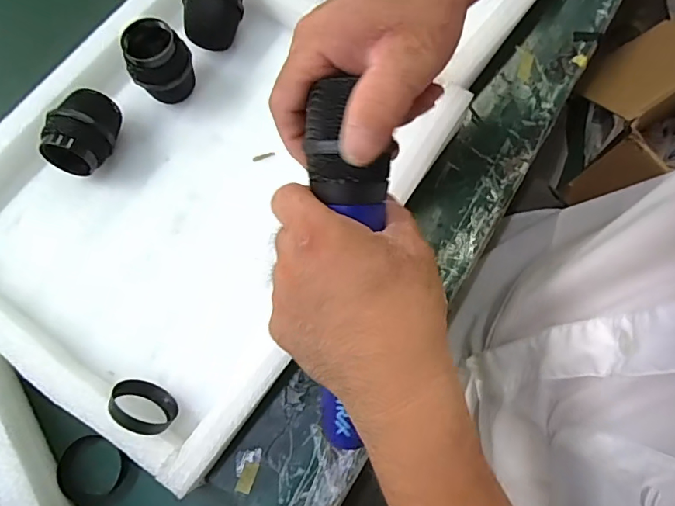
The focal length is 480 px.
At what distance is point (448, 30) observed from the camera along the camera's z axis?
0.230 metres

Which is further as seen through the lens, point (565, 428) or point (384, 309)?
point (565, 428)

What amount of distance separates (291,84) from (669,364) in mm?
228

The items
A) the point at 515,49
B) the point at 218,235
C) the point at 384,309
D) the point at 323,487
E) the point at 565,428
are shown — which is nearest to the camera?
the point at 384,309

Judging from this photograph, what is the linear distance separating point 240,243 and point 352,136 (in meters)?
0.180

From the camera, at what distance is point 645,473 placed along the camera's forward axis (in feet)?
0.727

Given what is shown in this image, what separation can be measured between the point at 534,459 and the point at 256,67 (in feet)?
1.230

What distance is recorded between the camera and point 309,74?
0.787 feet

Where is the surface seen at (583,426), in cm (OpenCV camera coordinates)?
(14.4, 10.2, 28.2)

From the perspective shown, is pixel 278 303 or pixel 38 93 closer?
pixel 278 303

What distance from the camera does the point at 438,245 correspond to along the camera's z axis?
38.7 cm

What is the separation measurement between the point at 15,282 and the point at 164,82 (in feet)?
0.620

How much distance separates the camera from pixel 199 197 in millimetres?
387

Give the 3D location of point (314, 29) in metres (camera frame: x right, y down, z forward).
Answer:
(-0.011, -0.107, 0.231)

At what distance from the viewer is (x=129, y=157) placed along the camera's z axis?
0.396 m

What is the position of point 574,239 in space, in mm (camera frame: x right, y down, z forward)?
(206, -12, 417)

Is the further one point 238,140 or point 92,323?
point 238,140

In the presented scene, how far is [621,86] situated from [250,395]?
2.102 feet

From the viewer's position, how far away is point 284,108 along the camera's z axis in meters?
0.253

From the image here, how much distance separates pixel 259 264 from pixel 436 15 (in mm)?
212

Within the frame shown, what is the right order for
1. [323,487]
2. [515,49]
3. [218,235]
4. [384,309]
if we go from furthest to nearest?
[515,49], [218,235], [323,487], [384,309]

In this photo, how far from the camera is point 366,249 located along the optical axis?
0.734 ft

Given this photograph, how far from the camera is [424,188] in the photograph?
1.316 feet
